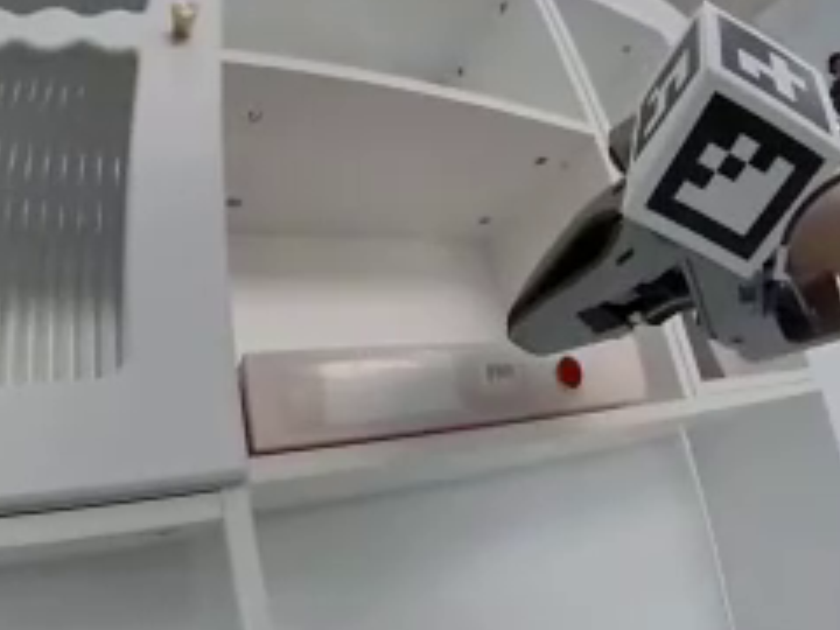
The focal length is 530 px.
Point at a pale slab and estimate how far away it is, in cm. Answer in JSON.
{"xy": [411, 397], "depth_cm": 31.9}
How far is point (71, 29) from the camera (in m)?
0.261
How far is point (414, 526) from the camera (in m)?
0.534
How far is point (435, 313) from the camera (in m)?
0.625
